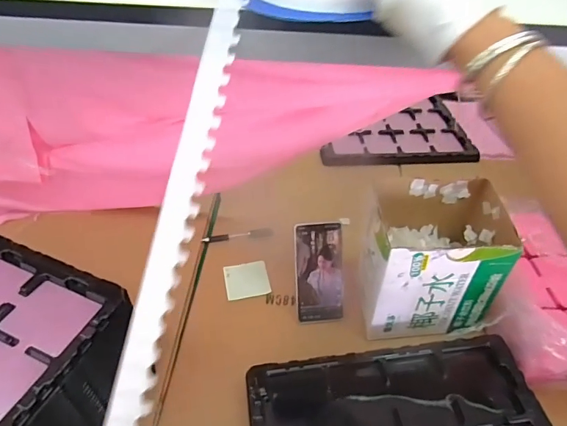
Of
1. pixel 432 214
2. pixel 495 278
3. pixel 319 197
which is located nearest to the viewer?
pixel 495 278

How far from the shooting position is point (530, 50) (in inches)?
11.92

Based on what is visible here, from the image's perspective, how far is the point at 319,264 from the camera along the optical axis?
68.5 cm

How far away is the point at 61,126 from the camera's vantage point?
0.727 m

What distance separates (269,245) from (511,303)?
0.415 meters

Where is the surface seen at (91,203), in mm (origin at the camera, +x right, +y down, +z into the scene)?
(-405, -21, 901)

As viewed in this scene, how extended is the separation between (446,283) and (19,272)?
22.19 inches

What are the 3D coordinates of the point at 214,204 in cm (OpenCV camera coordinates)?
(-14.4, -1.8, 89.6)

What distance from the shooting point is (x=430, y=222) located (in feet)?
2.320

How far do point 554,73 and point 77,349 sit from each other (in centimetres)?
50.0

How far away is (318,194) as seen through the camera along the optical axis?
869 millimetres

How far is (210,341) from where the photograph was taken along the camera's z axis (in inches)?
27.57

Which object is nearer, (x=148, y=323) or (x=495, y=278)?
(x=148, y=323)

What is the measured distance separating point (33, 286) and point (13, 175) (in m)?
0.290

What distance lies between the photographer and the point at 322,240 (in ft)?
2.224

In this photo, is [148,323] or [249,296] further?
[249,296]

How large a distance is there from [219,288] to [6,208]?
481 millimetres

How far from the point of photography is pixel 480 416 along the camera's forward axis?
0.553 m

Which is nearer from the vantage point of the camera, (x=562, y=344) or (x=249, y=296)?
(x=562, y=344)

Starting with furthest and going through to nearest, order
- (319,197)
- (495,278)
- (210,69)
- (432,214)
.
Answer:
(319,197) > (432,214) > (495,278) > (210,69)

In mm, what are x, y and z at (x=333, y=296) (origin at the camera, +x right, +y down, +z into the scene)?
(81, 136, 698)

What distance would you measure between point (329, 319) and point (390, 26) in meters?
0.486

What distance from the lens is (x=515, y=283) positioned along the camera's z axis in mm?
605
